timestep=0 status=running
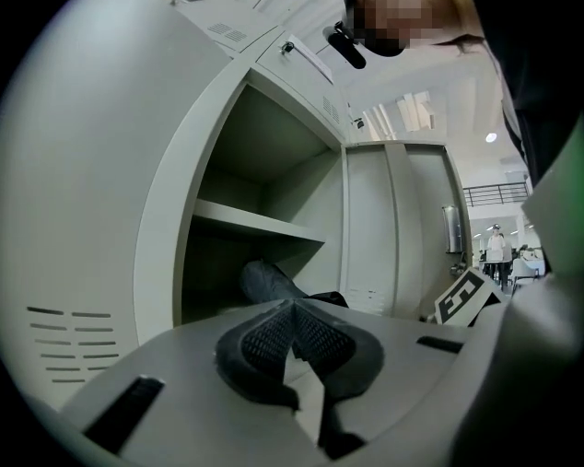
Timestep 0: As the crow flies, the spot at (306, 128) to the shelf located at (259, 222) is 23.0 cm.
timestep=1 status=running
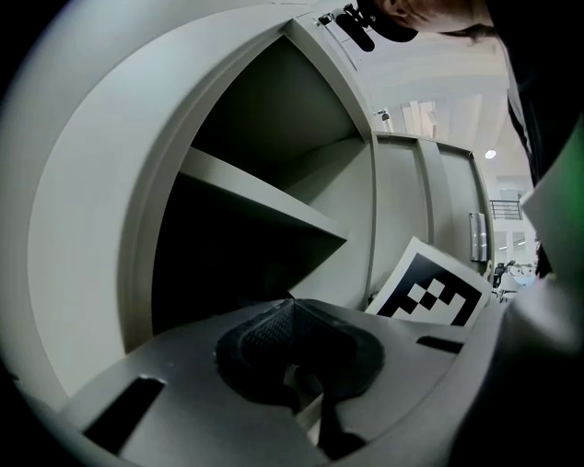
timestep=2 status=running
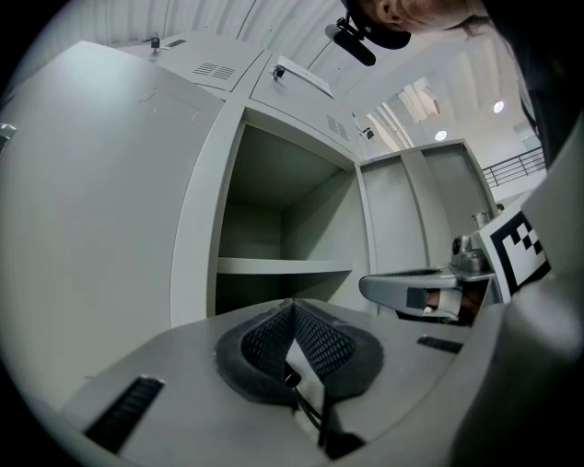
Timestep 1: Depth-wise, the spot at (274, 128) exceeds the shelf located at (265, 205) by 16.4 cm.
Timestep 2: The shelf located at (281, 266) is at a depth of 19.8 cm.
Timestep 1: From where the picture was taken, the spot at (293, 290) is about 30.7 cm away.
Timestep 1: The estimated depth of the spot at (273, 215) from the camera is 15.6 cm.
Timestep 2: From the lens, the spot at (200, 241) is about 10.4 cm away.
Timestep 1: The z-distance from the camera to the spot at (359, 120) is 20.7 cm.
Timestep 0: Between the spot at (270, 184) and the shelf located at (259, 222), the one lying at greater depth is the spot at (270, 184).
